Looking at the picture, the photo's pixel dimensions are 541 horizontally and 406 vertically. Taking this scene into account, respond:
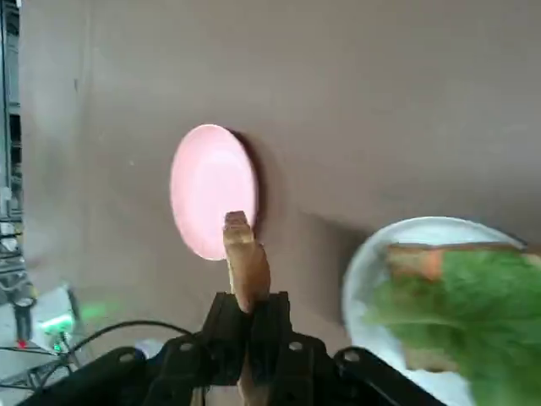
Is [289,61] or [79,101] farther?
[79,101]

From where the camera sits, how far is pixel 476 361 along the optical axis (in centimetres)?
22.8

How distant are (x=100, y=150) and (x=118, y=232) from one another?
0.220m

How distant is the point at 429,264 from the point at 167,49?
547 mm

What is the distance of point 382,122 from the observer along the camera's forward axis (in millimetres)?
321

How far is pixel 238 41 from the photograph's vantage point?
0.452m

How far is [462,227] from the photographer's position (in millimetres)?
268

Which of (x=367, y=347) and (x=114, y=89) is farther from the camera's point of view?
(x=114, y=89)

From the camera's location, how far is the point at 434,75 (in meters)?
0.286

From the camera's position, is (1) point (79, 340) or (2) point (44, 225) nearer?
(1) point (79, 340)

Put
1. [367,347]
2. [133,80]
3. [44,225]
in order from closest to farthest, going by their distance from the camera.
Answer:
[367,347]
[133,80]
[44,225]

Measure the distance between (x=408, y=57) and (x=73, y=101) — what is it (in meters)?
0.953

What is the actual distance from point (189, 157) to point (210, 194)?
0.227 ft

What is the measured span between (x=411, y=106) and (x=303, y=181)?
0.475ft

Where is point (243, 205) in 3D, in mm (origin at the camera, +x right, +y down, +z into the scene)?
(-41, -1, 458)

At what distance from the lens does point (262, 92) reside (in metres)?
0.428

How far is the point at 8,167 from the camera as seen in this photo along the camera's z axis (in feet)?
6.784

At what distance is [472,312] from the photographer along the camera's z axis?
0.772ft

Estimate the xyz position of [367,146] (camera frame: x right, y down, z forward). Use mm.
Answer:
(96, -61, 335)

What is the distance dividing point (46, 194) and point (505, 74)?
4.677 ft

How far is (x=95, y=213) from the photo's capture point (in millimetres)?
878

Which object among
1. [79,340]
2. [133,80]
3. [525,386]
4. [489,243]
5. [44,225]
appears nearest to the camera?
[525,386]

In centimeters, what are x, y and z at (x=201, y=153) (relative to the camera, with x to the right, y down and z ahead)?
(-11.1, -8.2, 50.9)
